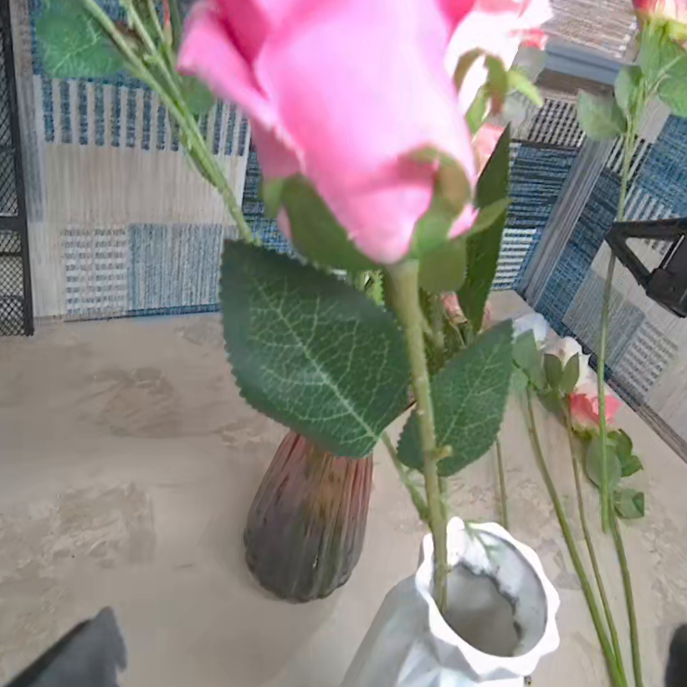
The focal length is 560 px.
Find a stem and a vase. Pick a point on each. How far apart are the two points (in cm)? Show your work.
Stem: pixel (410, 301), depth ≈ 13.3 cm
Vase: pixel (310, 507), depth ≈ 42.8 cm
Gap in the image plane ≈ 14.6 cm
Depth gap = 42.8 − 13.3 = 29.5 cm
Straight-line distance = √(gap in the image plane² + depth gap²) = √(14.6² + 29.5²) = 32.9 cm
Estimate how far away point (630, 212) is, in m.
0.894
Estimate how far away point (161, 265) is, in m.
0.695
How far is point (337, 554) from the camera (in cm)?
45.6
